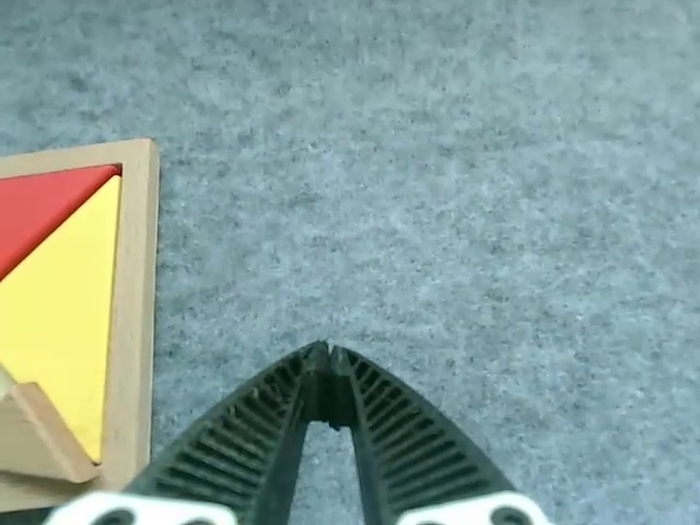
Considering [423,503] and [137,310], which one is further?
[137,310]

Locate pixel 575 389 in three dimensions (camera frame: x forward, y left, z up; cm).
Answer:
(14.8, -6.4, -3.8)

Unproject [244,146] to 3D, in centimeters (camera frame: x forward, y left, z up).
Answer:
(18.6, 4.5, 4.4)

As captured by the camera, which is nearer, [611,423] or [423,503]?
[423,503]

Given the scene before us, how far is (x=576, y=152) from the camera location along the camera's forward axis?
17.7 cm

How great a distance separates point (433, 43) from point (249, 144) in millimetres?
84

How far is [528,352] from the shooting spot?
153 millimetres

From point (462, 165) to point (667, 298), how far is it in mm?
79

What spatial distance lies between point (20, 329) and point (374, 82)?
14.9 cm

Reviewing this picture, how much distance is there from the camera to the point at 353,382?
0.358ft

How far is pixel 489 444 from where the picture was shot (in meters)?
0.144

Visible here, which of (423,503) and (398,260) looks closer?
(423,503)

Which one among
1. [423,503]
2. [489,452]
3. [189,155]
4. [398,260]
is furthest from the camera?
[189,155]

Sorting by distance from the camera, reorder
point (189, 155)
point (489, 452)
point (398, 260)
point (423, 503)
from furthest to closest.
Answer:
point (189, 155) > point (398, 260) > point (489, 452) > point (423, 503)

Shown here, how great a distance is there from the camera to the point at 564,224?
167 mm

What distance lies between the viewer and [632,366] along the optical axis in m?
0.150

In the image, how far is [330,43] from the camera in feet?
0.661

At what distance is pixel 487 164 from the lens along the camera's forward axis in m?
0.177

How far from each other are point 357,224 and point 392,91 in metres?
0.059

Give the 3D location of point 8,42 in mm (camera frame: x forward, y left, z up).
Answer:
(211, 153, 96)

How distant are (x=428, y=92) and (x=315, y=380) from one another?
0.415 ft

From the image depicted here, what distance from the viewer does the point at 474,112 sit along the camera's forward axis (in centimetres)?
18.6
